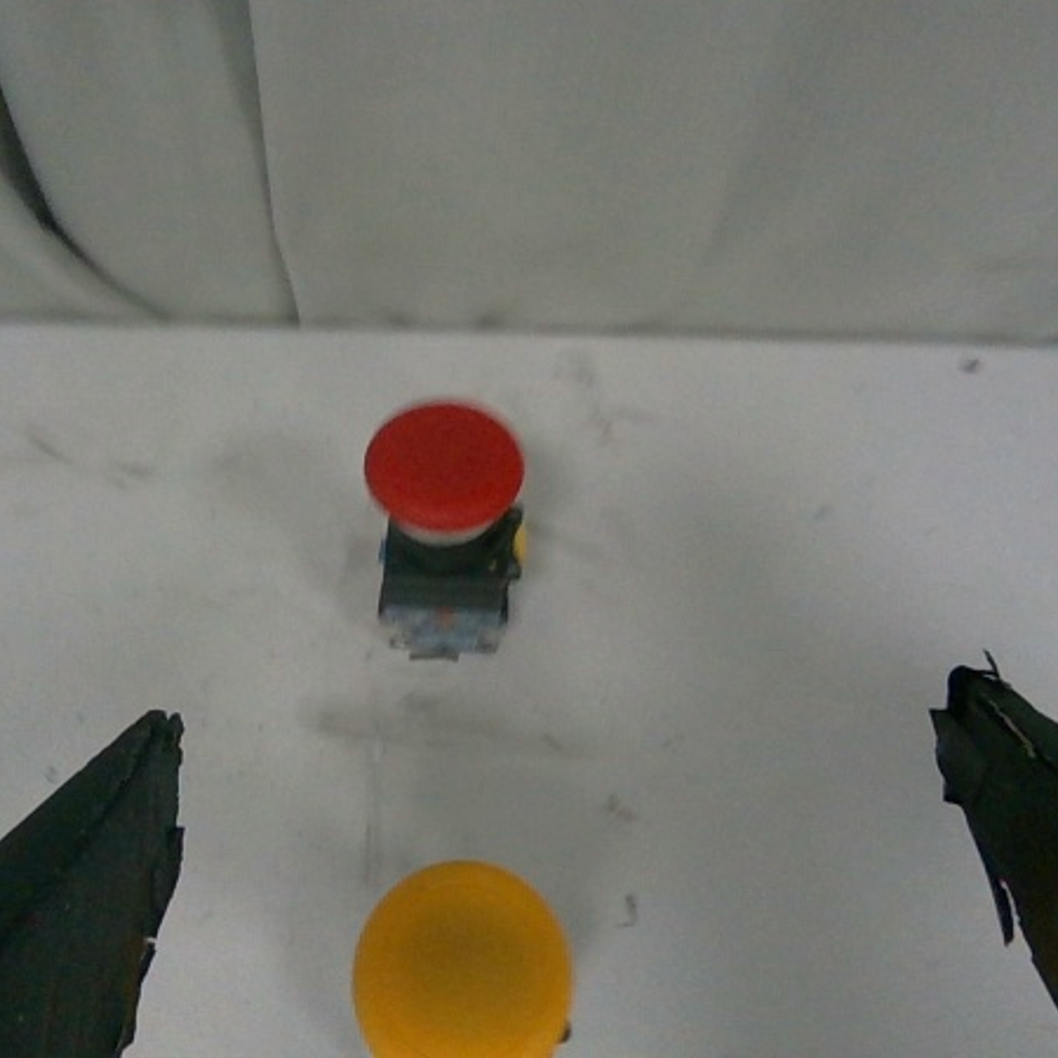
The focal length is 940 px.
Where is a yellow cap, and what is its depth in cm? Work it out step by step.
Pixel: (461, 953)
Edge pixels: (356, 959), (570, 959)
Size in the image = 570 - 356 = 214 px
Physical size ~ 3.7 cm
Distance from the camera = focal length * physical size / size in the image = 940 * 3.7 / 214 = 16.3 cm
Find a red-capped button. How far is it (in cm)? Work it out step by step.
Pixel: (440, 459)
Edge pixels: (365, 467), (523, 467)
Size in the image = 523 - 365 = 158 px
Physical size ~ 3.7 cm
Distance from the camera = focal length * physical size / size in the image = 940 * 3.7 / 158 = 22.0 cm
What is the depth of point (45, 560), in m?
0.292
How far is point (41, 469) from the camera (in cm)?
31.2
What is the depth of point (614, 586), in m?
0.288
